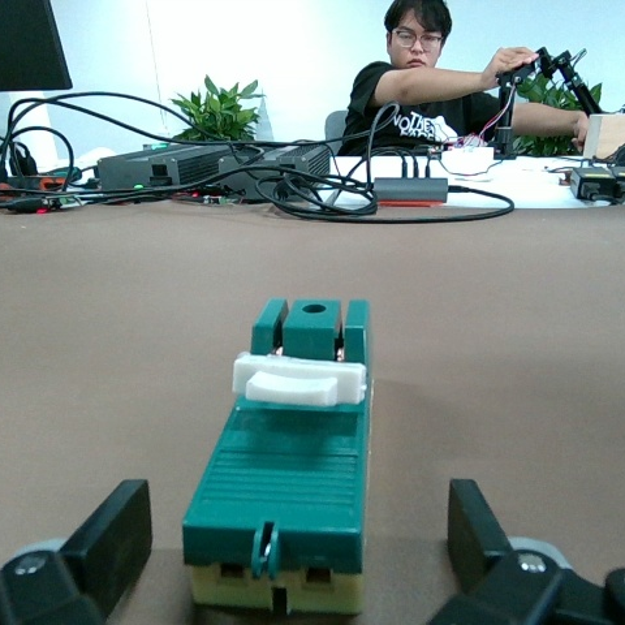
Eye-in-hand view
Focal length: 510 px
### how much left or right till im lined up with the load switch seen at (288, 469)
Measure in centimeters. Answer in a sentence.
The sideways correction needed to align the end effector with the load switch seen at (288, 469) is 0.4 cm left.

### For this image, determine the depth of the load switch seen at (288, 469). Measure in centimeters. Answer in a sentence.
Along the camera's viewing axis, the load switch seen at (288, 469) is 13.6 cm out.

